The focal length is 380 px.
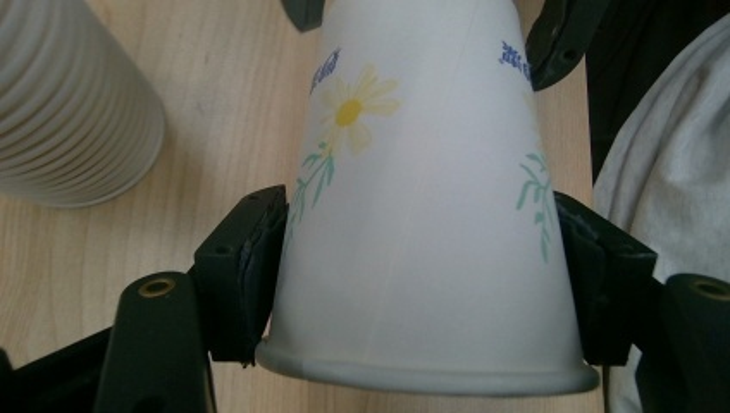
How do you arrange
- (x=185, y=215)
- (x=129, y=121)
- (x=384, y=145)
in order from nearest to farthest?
(x=384, y=145)
(x=129, y=121)
(x=185, y=215)

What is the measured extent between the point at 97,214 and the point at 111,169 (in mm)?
29

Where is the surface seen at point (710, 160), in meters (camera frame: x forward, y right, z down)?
(0.179, 0.167, -0.022)

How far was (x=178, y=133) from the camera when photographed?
6.70 inches

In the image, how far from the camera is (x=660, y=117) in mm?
204

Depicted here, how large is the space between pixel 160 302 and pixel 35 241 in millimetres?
145

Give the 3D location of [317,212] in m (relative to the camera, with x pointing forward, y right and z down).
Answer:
(0.062, -0.008, 0.001)

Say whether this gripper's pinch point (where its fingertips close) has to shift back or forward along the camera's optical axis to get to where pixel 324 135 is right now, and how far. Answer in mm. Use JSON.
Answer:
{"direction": "back", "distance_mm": 47}

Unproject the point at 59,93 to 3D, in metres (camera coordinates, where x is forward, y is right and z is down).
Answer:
(0.103, -0.085, -0.031)

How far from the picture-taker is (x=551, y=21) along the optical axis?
100mm

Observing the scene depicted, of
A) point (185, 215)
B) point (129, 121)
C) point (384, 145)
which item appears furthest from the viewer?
point (185, 215)

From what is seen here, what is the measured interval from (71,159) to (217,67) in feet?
0.263

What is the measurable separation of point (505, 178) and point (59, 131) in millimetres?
125

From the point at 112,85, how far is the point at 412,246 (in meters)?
0.124

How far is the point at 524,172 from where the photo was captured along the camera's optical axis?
0.205 ft

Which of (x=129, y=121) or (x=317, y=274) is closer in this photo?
(x=317, y=274)

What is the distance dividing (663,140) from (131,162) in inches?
10.29

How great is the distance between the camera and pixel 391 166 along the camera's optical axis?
0.059 metres

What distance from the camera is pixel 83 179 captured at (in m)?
0.137

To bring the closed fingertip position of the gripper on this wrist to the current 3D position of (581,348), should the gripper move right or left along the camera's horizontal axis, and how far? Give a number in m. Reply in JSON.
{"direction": "right", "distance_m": 0.028}

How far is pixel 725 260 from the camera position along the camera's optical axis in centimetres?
16.7

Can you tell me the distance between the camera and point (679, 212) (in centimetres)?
17.4

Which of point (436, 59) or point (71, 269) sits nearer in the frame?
point (436, 59)

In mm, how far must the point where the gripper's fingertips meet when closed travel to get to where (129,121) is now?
108

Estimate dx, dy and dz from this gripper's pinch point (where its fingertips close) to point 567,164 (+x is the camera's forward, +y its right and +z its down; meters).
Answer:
(0.087, 0.099, -0.030)

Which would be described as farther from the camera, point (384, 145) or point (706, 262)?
point (706, 262)

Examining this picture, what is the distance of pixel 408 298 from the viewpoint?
54 mm
